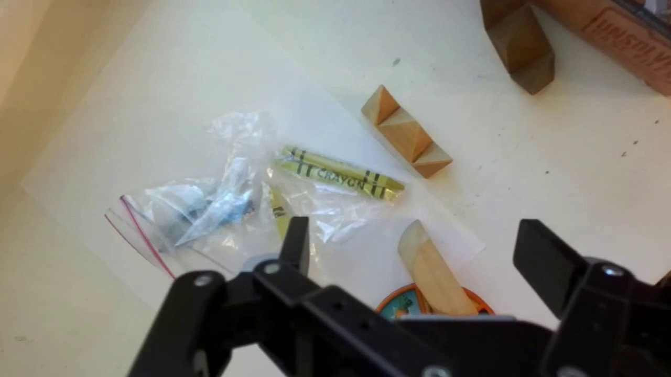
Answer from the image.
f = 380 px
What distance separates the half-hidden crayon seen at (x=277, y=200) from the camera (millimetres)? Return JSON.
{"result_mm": 273}
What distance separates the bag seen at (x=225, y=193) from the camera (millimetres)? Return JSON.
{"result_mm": 277}
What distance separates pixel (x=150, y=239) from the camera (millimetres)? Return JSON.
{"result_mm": 244}
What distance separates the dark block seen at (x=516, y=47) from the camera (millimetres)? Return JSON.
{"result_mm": 219}
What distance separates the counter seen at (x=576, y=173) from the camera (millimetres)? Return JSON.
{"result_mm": 244}
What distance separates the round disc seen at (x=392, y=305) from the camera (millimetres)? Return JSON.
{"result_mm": 272}
